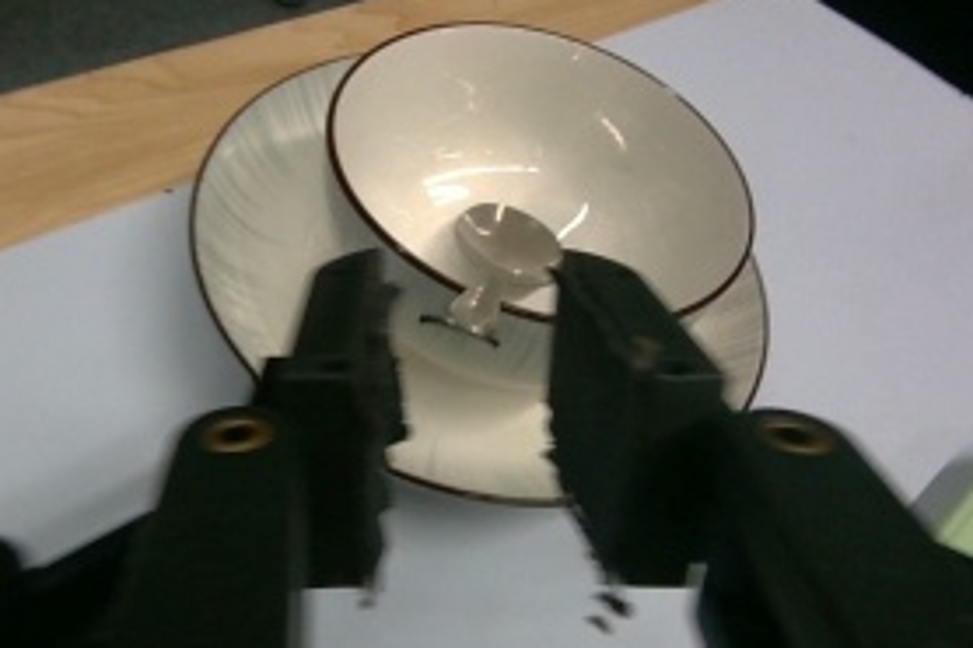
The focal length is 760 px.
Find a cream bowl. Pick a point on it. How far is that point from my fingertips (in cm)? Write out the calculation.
Where the fingertips would meet: at (463, 341), depth ≈ 11.4 cm
Cream bowl: at (488, 113), depth ≈ 23.8 cm
Ahead = object depth - fingertip depth = 23.8 - 11.4 = 12.4 cm
Right of the fingertips ≈ 1.8 cm
Down from the fingertips ≈ -6.3 cm
Distance = sqrt(ahead^2 + right^2 + down^2) = sqrt(12.4^2 + 1.8^2 + (-6.3)^2) = 14.0 cm
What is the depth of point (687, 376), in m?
0.08
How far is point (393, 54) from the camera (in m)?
0.22
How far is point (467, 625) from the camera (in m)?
0.19
